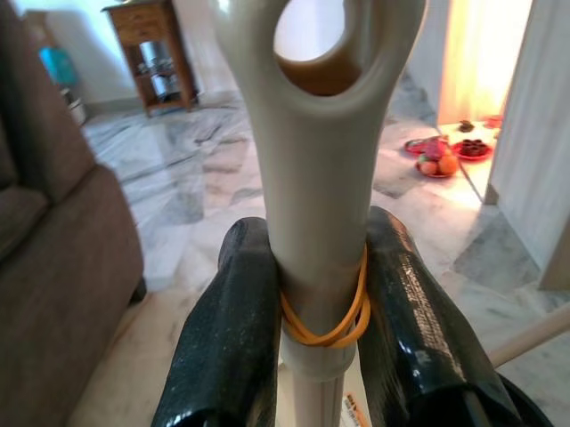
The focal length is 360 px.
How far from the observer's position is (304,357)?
9.1 centimetres

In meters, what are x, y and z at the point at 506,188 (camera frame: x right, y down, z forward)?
(0.666, -0.073, 1.112)

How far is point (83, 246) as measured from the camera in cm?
82.2

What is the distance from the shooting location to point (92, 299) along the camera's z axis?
838 mm

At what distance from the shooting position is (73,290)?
0.800 meters

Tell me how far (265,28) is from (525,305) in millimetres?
1088

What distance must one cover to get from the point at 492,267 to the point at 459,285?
0.126 m

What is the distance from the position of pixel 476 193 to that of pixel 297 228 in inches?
56.30

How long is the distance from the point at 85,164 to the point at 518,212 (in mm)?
1166

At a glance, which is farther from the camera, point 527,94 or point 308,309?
point 527,94

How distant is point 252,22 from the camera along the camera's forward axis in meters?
0.066

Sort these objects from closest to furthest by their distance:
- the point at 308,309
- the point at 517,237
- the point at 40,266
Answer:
the point at 308,309 → the point at 40,266 → the point at 517,237

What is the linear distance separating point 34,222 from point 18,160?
0.140m

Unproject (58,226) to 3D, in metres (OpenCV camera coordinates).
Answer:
(-0.500, 0.031, 0.789)

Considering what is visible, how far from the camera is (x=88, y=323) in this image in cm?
82.7

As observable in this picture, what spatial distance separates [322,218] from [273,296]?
0.017 meters

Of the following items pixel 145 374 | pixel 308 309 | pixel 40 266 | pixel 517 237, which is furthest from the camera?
pixel 517 237

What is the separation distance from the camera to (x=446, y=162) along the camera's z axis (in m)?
1.401

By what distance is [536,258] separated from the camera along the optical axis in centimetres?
98.0

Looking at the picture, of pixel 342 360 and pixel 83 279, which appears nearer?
pixel 342 360

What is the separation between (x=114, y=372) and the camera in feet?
3.077

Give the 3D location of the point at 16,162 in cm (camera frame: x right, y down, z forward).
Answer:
(-58.0, -10.6, 77.6)

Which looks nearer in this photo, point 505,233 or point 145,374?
point 145,374
